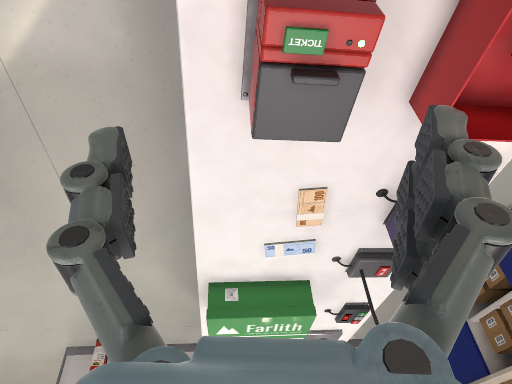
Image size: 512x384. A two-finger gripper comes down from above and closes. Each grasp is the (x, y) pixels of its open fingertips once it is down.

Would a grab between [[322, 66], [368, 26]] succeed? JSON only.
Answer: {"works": false, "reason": "finger_hits_object"}

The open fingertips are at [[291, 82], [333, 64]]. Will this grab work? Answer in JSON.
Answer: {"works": false, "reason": "slips"}

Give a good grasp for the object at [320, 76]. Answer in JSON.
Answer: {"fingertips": [[284, 66], [342, 81]]}

